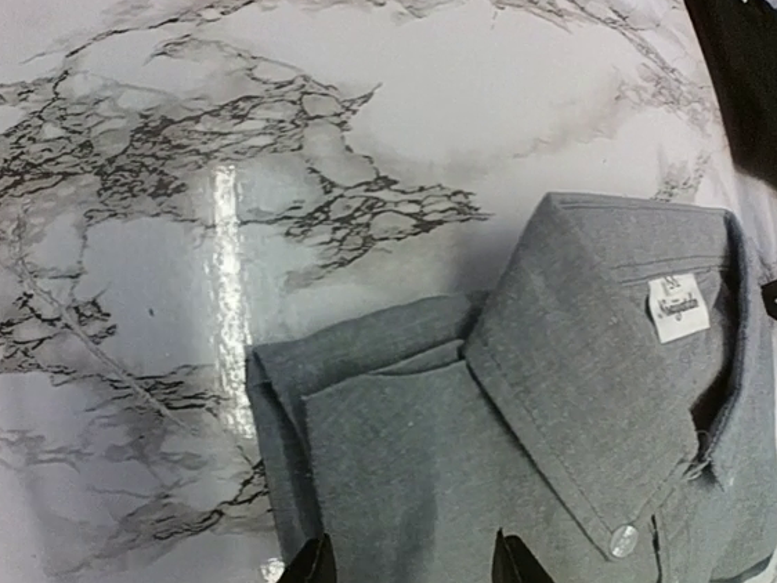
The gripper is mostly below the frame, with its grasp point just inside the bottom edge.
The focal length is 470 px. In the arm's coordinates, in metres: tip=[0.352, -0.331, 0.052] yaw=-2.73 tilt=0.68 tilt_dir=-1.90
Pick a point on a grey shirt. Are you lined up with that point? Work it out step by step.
Grey shirt: pixel (528, 411)
Spot straight below the gripper: (378, 531)
Gap right in the picture: about 0.044 m
Gap up in the picture: about 0.028 m
Picture right, in the arm's axes = (cos(yaw), sin(yaw)) = (cos(-2.73), sin(-2.73)) = (-0.916, -0.400)
Picture up, in the arm's axes = (-sin(yaw), cos(yaw)) = (0.400, -0.916)
Move = gap right * picture right + gap up * picture up = 0.044 * (-0.916, -0.400) + 0.028 * (0.400, -0.916) = (-0.029, -0.043) m
Target = tip + move = (0.352, -0.331) + (-0.029, -0.043) = (0.323, -0.374) m
Distance to move = sqrt((-0.029)^2 + (-0.043)^2) = 0.052 m
Lined up (within 0.02 m)? 0.052 >= 0.02, so no
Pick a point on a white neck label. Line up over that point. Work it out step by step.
White neck label: pixel (679, 308)
Spot straight below the gripper: (378, 531)
Gap right in the picture: about 0.116 m
Gap up in the picture: about 0.058 m
Picture right, in the arm's axes = (cos(yaw), sin(yaw)) = (cos(-2.73), sin(-2.73)) = (-0.916, -0.400)
Picture up, in the arm's axes = (-sin(yaw), cos(yaw)) = (0.400, -0.916)
Move = gap right * picture right + gap up * picture up = 0.116 * (-0.916, -0.400) + 0.058 * (0.400, -0.916) = (-0.083, -0.100) m
Target = tip + move = (0.352, -0.331) + (-0.083, -0.100) = (0.269, -0.431) m
Distance to move = sqrt((-0.083)^2 + (-0.100)^2) = 0.130 m
Already lined up (within 0.02 m)? 0.130 >= 0.02, so no
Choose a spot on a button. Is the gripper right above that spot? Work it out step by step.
Button: pixel (624, 542)
Spot straight below the gripper: (378, 531)
Gap right in the picture: about 0.087 m
Gap up in the picture: about -0.024 m
Picture right, in the arm's axes = (cos(yaw), sin(yaw)) = (cos(-2.73), sin(-2.73)) = (-0.916, -0.400)
Picture up, in the arm's axes = (-sin(yaw), cos(yaw)) = (0.400, -0.916)
Move = gap right * picture right + gap up * picture up = 0.087 * (-0.916, -0.400) + (-0.024) * (0.400, -0.916) = (-0.089, -0.013) m
Target = tip + move = (0.352, -0.331) + (-0.089, -0.013) = (0.263, -0.344) m
Distance to move = sqrt((-0.089)^2 + (-0.013)^2) = 0.090 m
Lined up (within 0.02 m)? 0.090 >= 0.02, so no
